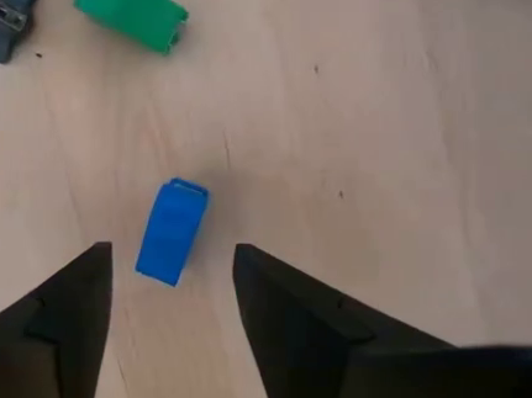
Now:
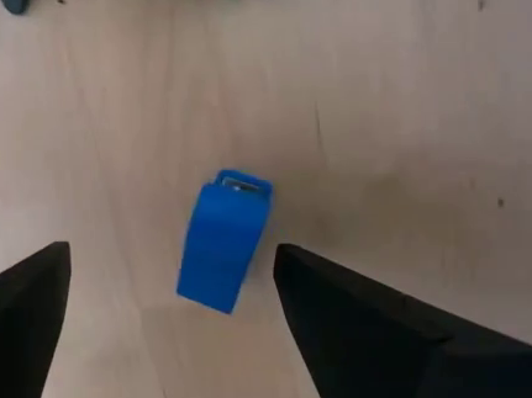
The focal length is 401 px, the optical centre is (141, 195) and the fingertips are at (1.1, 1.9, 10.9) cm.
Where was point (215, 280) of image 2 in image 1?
[166, 259]
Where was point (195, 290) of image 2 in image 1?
[151, 267]
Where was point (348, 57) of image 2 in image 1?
[243, 100]
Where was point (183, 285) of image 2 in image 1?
[141, 264]
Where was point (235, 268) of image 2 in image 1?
[181, 249]
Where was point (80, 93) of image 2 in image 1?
[53, 124]
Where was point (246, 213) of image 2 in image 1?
[191, 207]
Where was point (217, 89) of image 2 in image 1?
[156, 122]
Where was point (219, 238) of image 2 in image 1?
[171, 227]
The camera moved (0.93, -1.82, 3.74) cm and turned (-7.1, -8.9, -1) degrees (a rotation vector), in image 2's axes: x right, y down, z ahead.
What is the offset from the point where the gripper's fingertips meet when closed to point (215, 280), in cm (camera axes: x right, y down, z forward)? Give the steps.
Same point in image 1: (166, 259)
Lens distortion: small
Corrected for the turn = (166, 259) rotated by (7.1, 8.9, 1) degrees = (228, 210)
Shift in y = 210 - 280 = -70 px
Pixels from centre = 210 - 195 = 15 px
Depth = (focal length · move down - pixels from centre · move ahead) / shift = (401 · (-1.82) - 15 · 3.74) / (-70) = (-729.82 - 56.1) / (-70) = -785.92 / (-70) = 11.2 cm
Right of the camera = (x - centre x) · depth / focal length = (215 - 141) · 11.2 / 401 = 2.1 cm
Down from the camera = (y - centre y) · depth / focal length = (280 - 195) · 11.2 / 401 = 2.4 cm
From the fingertips = (right, down, depth) - fingertips = (2.1, 2.4, 11.2) - (1.1, 1.9, 10.9) = (1.0, 0.5, 0.3) cm
Between the fingers? yes
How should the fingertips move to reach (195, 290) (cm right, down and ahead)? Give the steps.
Same point in image 1: (151, 267)
Lens distortion: small
Corrected for the turn = (151, 267) rotated by (7.1, 8.9, 1) degrees = (213, 218)
Shift in y = 218 - 290 = -72 px
Pixels from centre = 218 - 195 = 23 px
Depth = (focal length · move down - pixels from centre · move ahead) / shift = (401 · (-1.82) - 23 · 3.74) / (-72) = (-729.82 - 86.02) / (-72) = -815.84 / (-72) = 11.3 cm
Right of the camera = (x - centre x) · depth / focal length = (195 - 141) · 11.3 / 401 = 1.5 cm
Down from the camera = (y - centre y) · depth / focal length = (290 - 195) · 11.3 / 401 = 2.7 cm
From the fingertips = (right, down, depth) - fingertips = (1.5, 2.7, 11.3) - (1.1, 1.9, 10.9) = (0.4, 0.8, 0.4) cm
Between the fingers? yes
